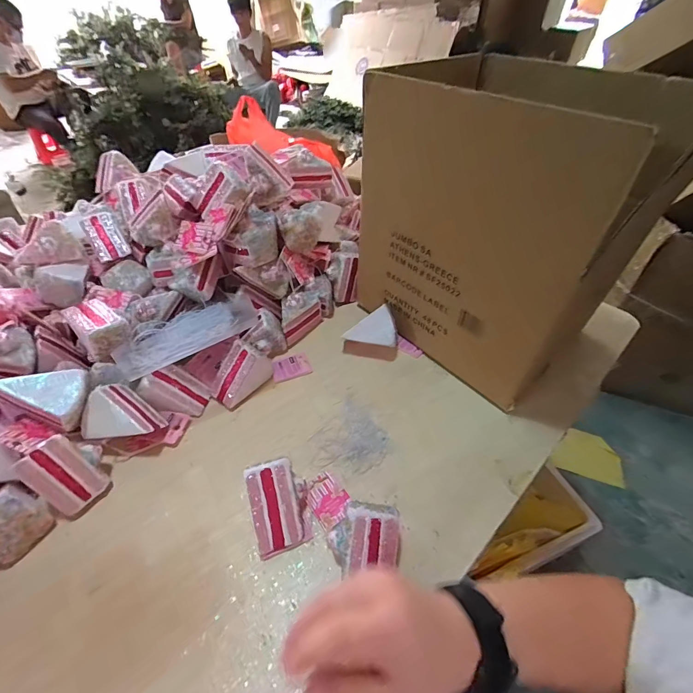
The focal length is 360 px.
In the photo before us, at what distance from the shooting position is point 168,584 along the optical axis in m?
0.370

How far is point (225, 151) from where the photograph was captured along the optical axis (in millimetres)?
681

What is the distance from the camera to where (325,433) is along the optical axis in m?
0.496

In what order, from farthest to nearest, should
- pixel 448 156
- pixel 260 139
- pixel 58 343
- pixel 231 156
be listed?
pixel 260 139, pixel 231 156, pixel 58 343, pixel 448 156

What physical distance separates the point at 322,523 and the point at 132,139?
9.001 feet

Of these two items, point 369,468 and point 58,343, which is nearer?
point 369,468

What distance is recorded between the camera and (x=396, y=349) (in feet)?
2.002

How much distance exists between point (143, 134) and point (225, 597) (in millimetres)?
2769

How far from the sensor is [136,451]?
46.1cm

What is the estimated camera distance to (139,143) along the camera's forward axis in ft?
7.583

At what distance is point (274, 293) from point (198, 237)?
14.3 centimetres

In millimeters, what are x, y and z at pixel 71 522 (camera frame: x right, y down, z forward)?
(-307, 197, 403)

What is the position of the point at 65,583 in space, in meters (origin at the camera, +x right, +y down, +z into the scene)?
(-0.290, 0.244, 0.371)

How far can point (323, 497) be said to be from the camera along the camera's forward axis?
0.426m

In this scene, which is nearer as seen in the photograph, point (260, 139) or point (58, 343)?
point (58, 343)

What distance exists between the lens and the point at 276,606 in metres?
0.354

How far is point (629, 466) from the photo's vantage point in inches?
53.56

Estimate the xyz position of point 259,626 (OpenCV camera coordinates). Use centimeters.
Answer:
(-8.3, 26.7, 34.3)

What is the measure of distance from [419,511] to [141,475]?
34.2 centimetres

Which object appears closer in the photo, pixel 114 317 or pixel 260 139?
pixel 114 317

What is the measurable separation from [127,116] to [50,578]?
8.521ft

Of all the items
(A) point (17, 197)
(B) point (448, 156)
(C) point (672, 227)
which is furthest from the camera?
(A) point (17, 197)

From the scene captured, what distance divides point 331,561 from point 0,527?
33.3cm
